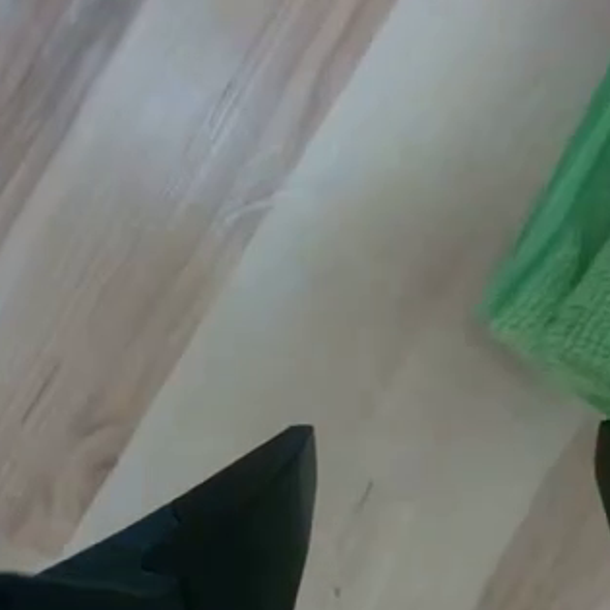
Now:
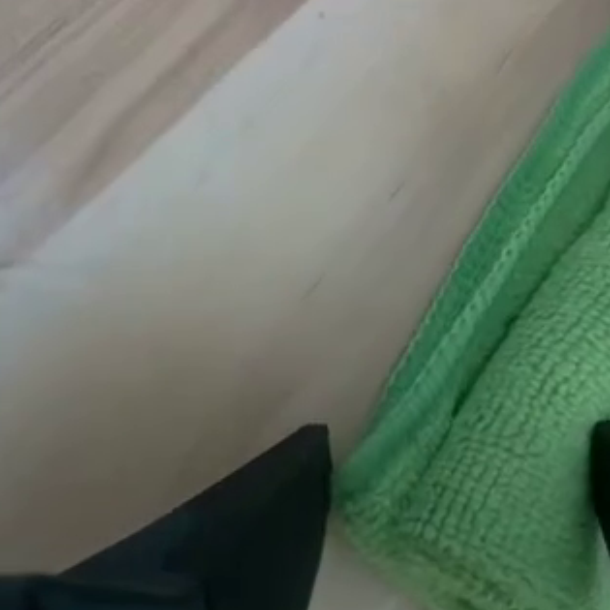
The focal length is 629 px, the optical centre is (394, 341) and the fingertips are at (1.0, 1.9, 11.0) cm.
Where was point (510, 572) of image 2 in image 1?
out of view
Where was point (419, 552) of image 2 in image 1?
[557, 358]
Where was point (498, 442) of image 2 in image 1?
out of view
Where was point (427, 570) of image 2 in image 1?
[564, 371]
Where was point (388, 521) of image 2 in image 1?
[531, 334]
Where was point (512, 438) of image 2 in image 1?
out of view
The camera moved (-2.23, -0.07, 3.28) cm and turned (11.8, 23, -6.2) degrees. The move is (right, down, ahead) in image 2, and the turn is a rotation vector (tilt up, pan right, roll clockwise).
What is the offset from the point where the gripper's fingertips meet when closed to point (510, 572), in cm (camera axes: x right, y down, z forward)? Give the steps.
Match in image 1: out of view, so can't triangulate
Depth ≈ 9.6 cm
Right of the camera = (x - centre x) · depth / focal length = (510 - 394) · 9.6 / 629 = 1.8 cm
Down from the camera = (y - centre y) · depth / focal length = (572 - 341) · 9.6 / 629 = 3.5 cm
From the fingertips = (right, down, depth) - fingertips = (1.8, 3.5, 9.6) - (1.0, 1.9, 11.0) = (0.8, 1.6, -1.4) cm
Would the fingertips close on that exact spot? maybe
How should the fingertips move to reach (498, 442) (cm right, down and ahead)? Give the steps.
Match in image 1: out of view, so can't triangulate
Depth ≈ 10.3 cm
Right of the camera = (x - centre x) · depth / focal length = (498 - 394) · 10.3 / 629 = 1.7 cm
Down from the camera = (y - centre y) · depth / focal length = (442 - 341) · 10.3 / 629 = 1.7 cm
From the fingertips = (right, down, depth) - fingertips = (1.7, 1.7, 10.3) - (1.0, 1.9, 11.0) = (0.7, -0.2, -0.7) cm
Would the fingertips close on that exact spot? yes
